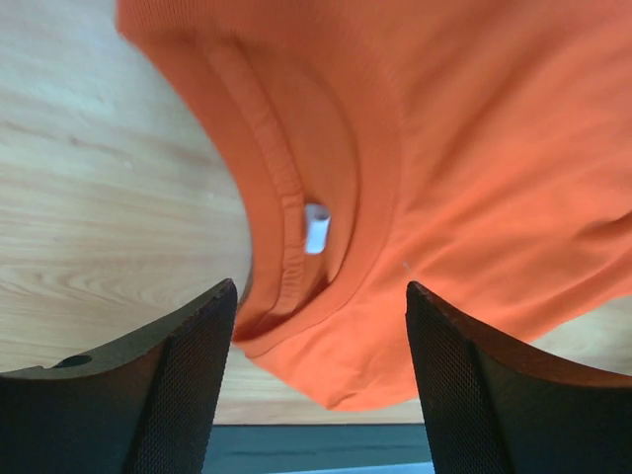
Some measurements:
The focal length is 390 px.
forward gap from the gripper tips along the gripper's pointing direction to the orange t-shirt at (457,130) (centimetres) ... 6.7
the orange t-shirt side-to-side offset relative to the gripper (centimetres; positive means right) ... +6.1
